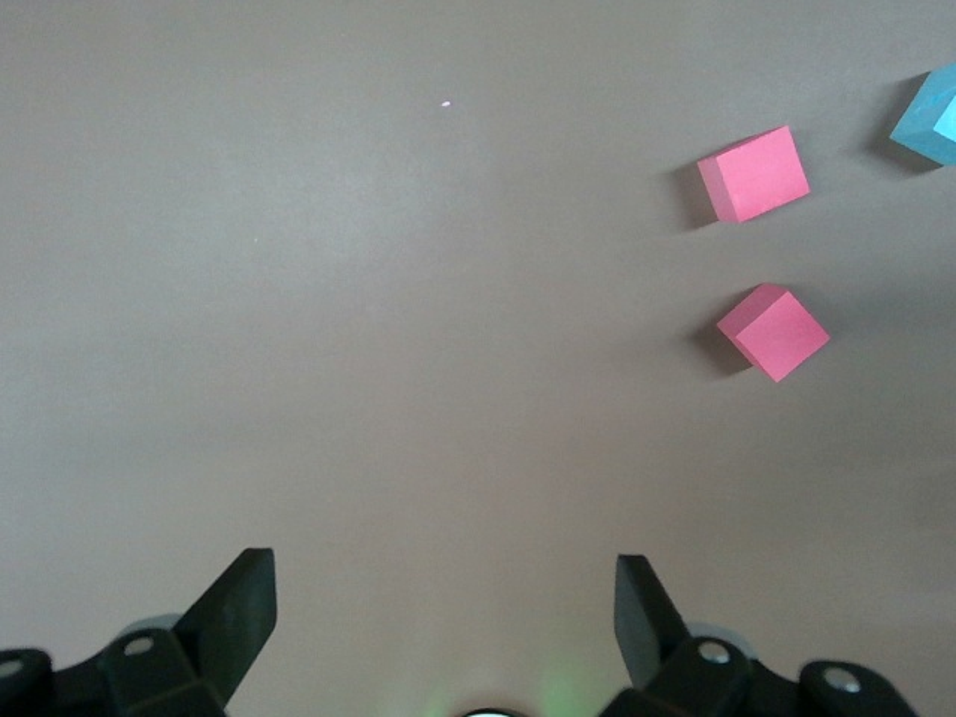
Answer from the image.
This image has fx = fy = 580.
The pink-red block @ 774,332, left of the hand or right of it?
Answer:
It's right for the pink-red block @ 774,332.
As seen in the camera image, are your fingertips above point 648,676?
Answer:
Yes.
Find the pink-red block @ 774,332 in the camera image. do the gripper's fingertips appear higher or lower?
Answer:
In the camera image, the gripper's fingertips appear lower than the pink-red block @ 774,332.
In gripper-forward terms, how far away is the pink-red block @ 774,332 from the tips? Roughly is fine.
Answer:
Still 0.35 m.
